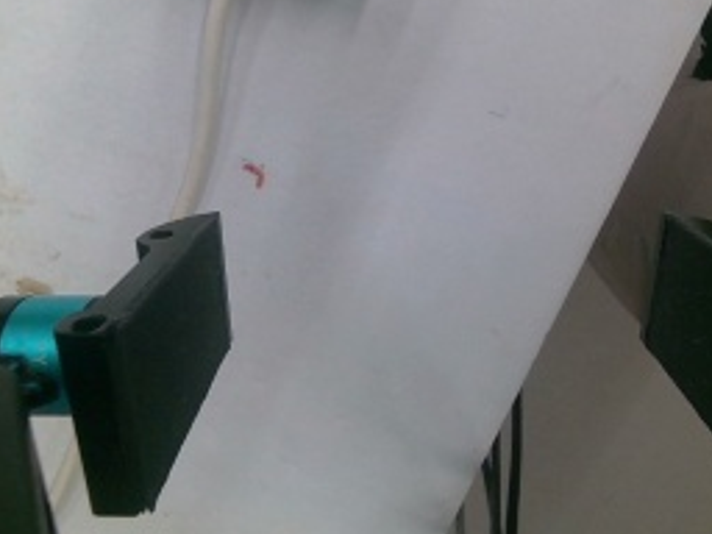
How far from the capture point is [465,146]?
0.244m

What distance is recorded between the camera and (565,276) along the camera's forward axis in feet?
0.859

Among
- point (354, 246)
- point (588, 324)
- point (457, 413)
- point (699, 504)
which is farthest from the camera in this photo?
point (699, 504)

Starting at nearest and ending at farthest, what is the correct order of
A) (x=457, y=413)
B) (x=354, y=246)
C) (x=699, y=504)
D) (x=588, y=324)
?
(x=354, y=246) → (x=457, y=413) → (x=588, y=324) → (x=699, y=504)

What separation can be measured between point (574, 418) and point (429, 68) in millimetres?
962

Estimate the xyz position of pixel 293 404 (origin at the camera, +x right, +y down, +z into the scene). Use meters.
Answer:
(-0.029, 0.064, 0.287)

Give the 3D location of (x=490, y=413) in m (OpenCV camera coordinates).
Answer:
(0.064, 0.069, 0.285)

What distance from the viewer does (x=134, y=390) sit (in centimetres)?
7.7

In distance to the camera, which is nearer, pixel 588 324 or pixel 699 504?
pixel 588 324

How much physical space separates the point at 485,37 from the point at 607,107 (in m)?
0.057

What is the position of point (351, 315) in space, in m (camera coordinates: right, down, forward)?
(-0.001, 0.021, 0.271)

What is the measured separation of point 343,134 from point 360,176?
18mm

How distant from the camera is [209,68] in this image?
23.0 cm

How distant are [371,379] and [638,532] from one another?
111.9 centimetres

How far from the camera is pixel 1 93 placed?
0.797 feet

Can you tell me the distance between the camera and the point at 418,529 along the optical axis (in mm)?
309

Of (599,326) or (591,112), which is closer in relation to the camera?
(591,112)

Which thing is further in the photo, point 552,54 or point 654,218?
point 654,218

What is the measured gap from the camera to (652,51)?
229 mm

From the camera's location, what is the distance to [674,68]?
0.230 m

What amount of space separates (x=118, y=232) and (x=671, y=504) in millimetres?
1201

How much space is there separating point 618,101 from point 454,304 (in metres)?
0.109

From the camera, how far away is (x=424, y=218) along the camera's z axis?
0.255 meters
